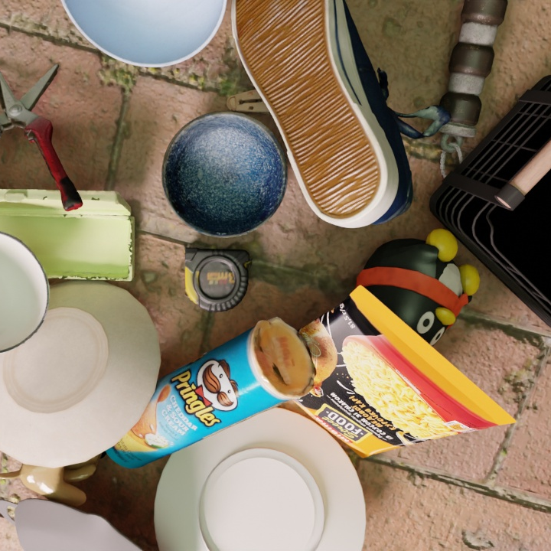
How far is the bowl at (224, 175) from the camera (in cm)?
66.2
